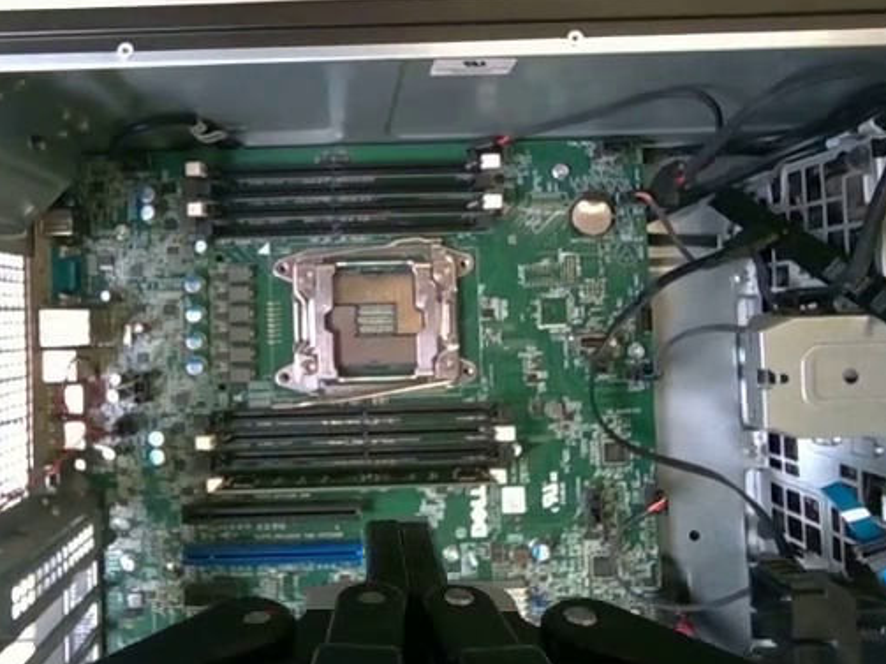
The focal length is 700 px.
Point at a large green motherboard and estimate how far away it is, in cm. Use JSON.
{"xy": [354, 333], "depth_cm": 35.4}
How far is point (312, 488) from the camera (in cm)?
33.0
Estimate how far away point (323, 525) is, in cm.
35.3
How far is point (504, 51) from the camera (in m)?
0.211
